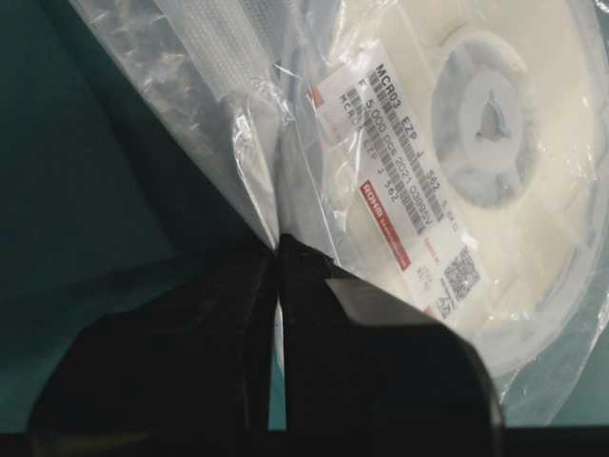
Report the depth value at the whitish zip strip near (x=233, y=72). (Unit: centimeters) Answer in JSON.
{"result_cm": 15.5}
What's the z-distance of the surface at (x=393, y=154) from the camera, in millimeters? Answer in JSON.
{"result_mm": 181}
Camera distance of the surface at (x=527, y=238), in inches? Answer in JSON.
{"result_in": 8.5}
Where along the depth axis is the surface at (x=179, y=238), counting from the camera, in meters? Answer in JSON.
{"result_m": 0.137}
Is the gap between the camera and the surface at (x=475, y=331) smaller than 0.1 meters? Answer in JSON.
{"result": false}
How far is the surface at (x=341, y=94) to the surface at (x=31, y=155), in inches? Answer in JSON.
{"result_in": 3.6}
